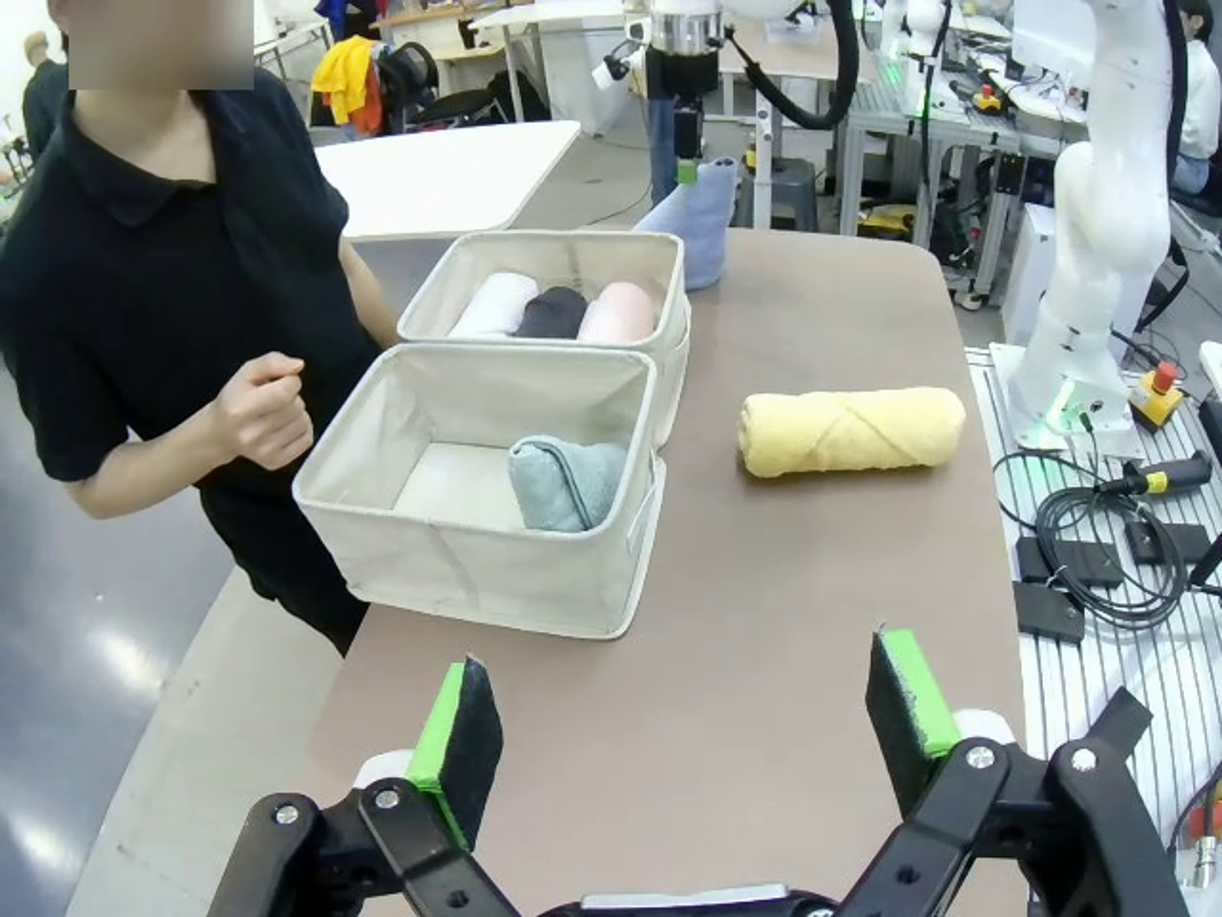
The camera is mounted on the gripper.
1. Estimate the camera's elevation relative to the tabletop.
52 cm.
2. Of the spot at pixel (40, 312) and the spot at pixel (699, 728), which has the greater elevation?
The spot at pixel (40, 312).
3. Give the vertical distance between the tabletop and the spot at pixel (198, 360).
21 cm.
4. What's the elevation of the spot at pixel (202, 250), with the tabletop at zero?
30 cm.
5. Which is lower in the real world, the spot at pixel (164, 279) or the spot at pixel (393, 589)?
The spot at pixel (393, 589).
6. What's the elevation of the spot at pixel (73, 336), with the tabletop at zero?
30 cm.
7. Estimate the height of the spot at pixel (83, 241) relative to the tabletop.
37 cm.
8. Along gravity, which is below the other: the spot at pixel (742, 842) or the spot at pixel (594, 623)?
The spot at pixel (742, 842).
